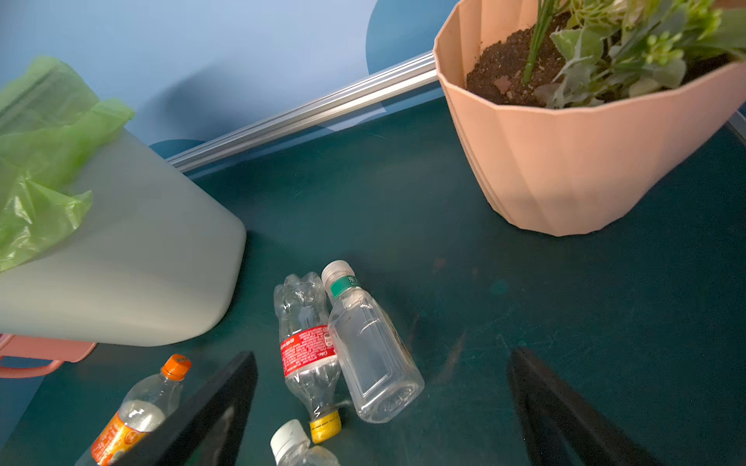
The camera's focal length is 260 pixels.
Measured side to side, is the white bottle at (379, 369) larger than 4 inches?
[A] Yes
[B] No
B
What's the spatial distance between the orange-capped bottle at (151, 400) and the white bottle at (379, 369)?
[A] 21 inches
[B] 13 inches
B
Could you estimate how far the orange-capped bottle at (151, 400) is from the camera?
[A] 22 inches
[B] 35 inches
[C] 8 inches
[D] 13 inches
D
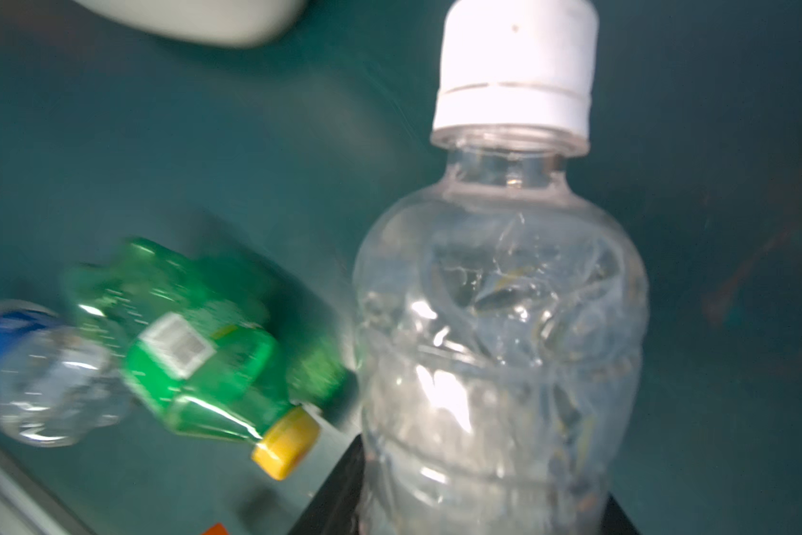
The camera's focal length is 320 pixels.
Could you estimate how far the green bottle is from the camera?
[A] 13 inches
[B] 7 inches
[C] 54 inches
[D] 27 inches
B
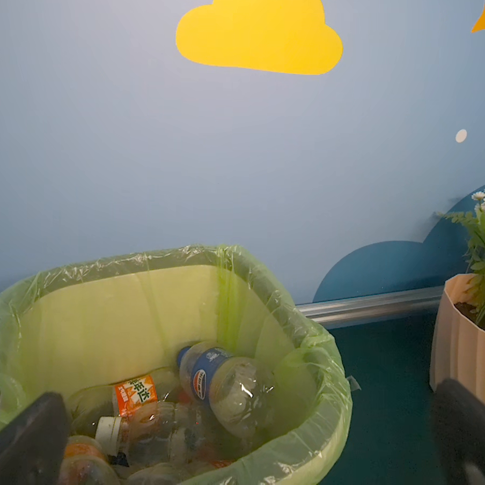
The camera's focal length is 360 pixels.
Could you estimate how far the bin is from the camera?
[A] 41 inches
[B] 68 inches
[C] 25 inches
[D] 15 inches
D
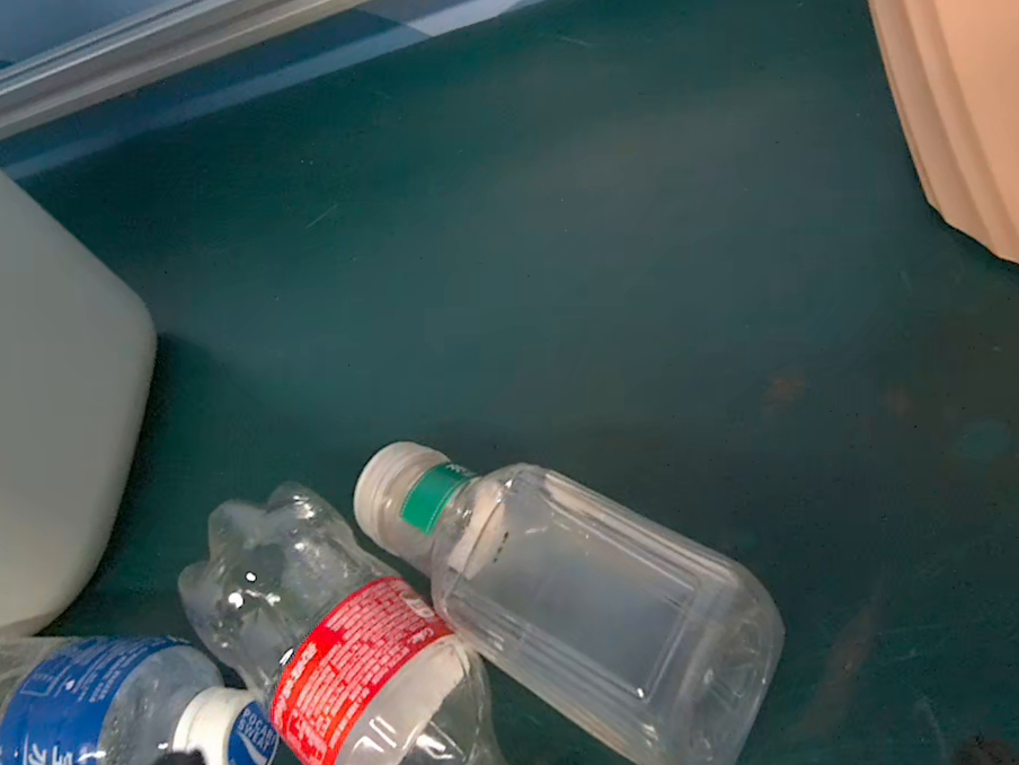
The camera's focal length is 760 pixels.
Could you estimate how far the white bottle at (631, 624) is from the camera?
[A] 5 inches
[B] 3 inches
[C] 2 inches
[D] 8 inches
D
